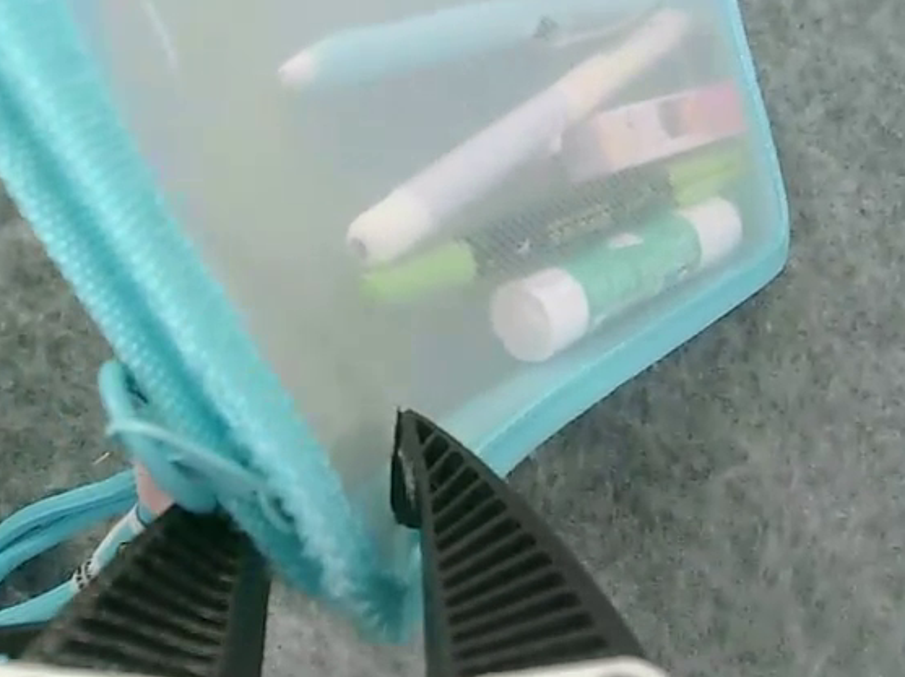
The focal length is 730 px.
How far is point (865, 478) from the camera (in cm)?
21.7
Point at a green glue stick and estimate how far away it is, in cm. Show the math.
Position in the image: (541, 310)
Opposite edges: (603, 243), (631, 305)
Apparent size = √((631 - 603)² + (305 - 243)²) = 68 px
True size ≈ 1.9 cm
Distance from the camera = focal length × true size / apparent size = 730 × 1.9 / 68 = 20.4 cm
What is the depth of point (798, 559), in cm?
21.2
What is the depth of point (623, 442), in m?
0.210
